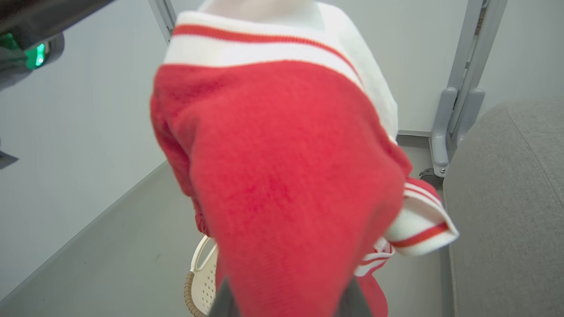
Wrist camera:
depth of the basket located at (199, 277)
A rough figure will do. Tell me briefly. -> The depth of the basket located at (199, 277) is 42 cm.
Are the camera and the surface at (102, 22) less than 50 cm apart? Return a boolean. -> False
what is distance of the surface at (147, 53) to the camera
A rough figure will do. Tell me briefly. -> The depth of the surface at (147, 53) is 74 cm.
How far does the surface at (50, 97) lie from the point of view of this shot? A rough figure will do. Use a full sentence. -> As far as I can tell, the surface at (50, 97) is 55 cm from the camera.
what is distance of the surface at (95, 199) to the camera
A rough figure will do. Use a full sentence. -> The z-distance from the camera to the surface at (95, 199) is 69 cm.
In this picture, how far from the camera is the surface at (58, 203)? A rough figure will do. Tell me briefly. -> The surface at (58, 203) is at a depth of 60 cm.
